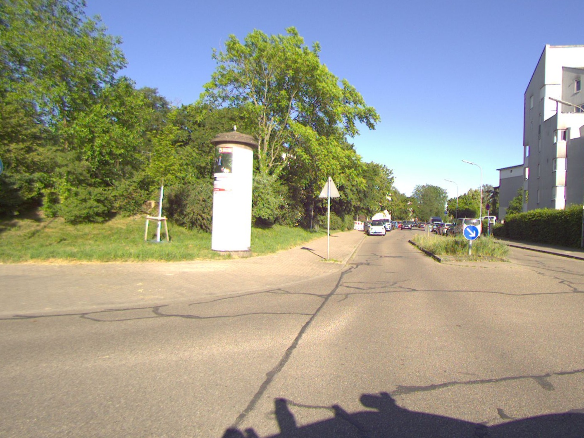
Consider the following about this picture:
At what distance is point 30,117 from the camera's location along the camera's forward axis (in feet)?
65.1

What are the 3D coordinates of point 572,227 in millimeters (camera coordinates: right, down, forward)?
(17664, 512, 24201)

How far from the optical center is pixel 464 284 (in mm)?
9040

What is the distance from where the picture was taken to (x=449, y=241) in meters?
16.6

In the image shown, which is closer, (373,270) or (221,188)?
(373,270)

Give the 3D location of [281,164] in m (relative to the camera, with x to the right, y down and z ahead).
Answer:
(-0.71, -3.92, 30.69)

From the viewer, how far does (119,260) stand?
11744mm

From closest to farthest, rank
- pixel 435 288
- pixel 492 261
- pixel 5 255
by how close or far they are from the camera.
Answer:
1. pixel 435 288
2. pixel 5 255
3. pixel 492 261

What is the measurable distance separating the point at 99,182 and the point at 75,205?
2.02m

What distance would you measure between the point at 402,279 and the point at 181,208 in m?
14.0

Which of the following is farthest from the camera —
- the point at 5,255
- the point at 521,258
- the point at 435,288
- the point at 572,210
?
the point at 572,210

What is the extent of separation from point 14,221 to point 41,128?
14.1ft

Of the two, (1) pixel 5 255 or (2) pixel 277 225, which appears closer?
(1) pixel 5 255

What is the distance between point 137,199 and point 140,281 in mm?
14599

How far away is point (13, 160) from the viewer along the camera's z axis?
21.7 meters

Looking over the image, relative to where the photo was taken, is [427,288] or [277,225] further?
[277,225]

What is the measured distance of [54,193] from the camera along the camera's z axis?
1950 centimetres

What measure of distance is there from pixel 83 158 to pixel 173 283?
42.7 feet

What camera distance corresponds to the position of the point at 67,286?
8.40 m

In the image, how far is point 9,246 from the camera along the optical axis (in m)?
12.6

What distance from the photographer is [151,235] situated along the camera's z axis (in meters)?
18.3

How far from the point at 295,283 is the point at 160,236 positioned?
29.8 ft

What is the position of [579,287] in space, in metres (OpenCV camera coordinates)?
(6.43, 1.48, 8.58)
